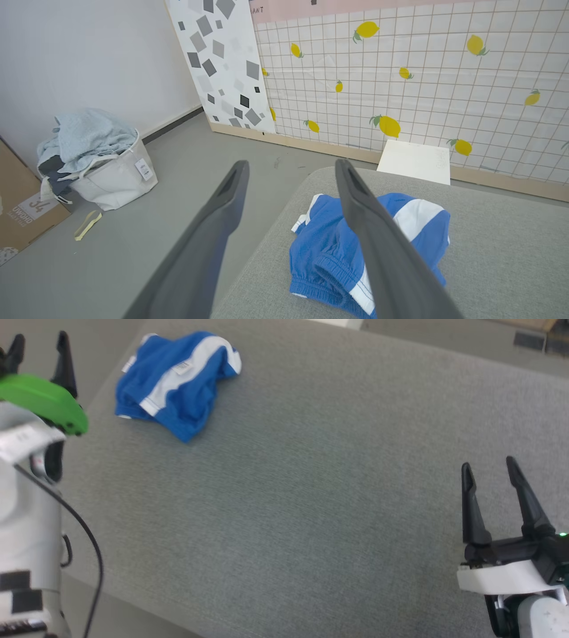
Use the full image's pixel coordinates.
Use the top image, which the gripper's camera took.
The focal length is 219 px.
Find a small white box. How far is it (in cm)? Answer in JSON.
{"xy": [416, 161], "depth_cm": 77.4}
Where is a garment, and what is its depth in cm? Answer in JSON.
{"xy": [328, 261], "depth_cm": 24.1}
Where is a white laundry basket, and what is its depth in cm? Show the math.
Pixel: (111, 177)
Edges: (106, 163), (134, 200)
Size in pixels = √((134 − 106)² + (200 − 163)²) = 46 px
Physical size ≈ 22.9 cm
Distance = focal length × physical size ÷ size in pixels = 219 × 22.9 ÷ 46 = 109.0 cm
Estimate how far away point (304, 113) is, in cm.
106.7
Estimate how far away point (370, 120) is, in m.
0.911
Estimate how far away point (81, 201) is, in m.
1.163
